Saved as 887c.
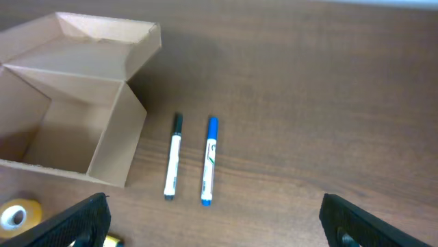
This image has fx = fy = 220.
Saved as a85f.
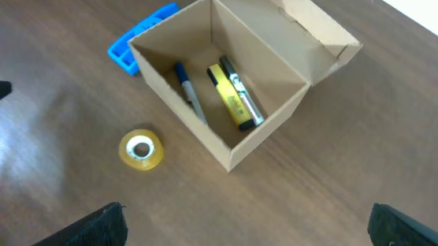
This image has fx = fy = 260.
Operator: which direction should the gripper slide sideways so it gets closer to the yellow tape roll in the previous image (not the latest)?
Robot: left
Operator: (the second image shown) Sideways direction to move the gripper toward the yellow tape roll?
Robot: left
